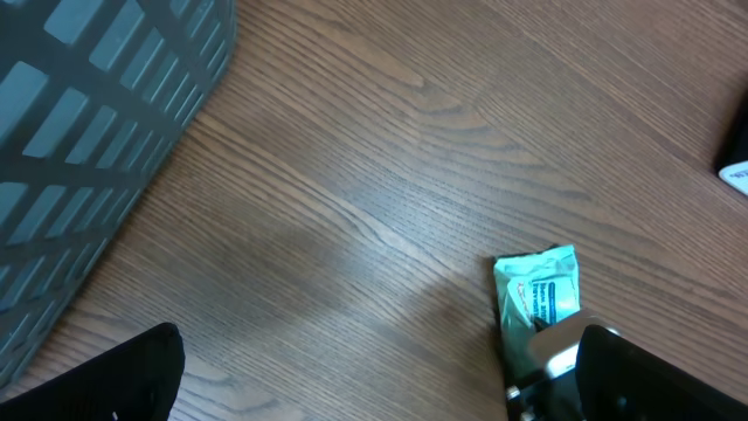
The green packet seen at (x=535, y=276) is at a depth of 0.316 meters.
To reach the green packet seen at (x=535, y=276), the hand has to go right.
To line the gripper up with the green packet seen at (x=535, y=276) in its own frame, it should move 0.134 meters right and 0.116 meters down.
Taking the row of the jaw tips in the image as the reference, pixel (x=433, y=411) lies below it.
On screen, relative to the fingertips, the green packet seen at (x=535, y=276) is higher.
